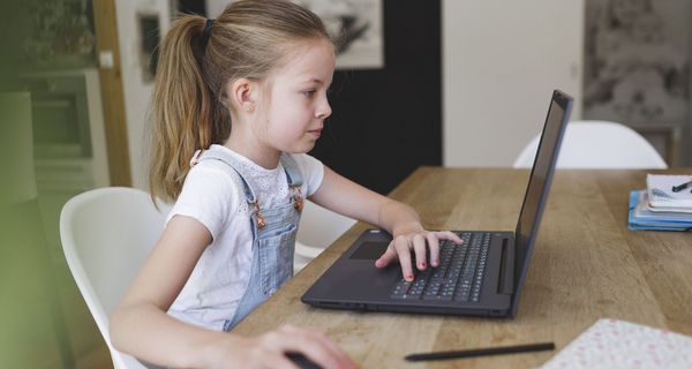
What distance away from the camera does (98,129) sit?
294 cm

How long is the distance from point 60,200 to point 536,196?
182cm

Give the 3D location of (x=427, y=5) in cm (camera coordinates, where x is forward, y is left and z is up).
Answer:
(414, -51, 112)

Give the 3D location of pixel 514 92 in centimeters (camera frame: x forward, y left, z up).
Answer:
(398, -102, 55)

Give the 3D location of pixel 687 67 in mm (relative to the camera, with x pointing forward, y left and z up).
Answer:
(5012, -2597, 889)

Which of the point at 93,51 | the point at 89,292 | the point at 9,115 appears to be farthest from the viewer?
the point at 93,51

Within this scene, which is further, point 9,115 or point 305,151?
point 9,115

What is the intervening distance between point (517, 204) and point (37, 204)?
1429mm

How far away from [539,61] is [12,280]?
308 centimetres

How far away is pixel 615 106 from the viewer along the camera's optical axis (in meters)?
5.16

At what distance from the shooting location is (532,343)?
74 centimetres

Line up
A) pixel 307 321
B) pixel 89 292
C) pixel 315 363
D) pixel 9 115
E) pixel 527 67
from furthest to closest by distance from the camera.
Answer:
pixel 527 67, pixel 9 115, pixel 89 292, pixel 307 321, pixel 315 363

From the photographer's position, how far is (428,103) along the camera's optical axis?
4.27 m

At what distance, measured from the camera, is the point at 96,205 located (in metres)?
1.20

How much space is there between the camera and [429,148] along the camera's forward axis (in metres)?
4.33

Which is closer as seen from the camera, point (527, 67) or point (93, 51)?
point (93, 51)

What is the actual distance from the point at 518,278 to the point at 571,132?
152 cm

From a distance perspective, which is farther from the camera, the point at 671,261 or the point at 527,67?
the point at 527,67

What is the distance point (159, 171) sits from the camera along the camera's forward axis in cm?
122

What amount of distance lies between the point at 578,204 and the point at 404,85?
9.55ft

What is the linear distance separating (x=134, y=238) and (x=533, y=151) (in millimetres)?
1338

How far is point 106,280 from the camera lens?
3.82 ft

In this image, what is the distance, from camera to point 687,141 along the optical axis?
5.07 meters
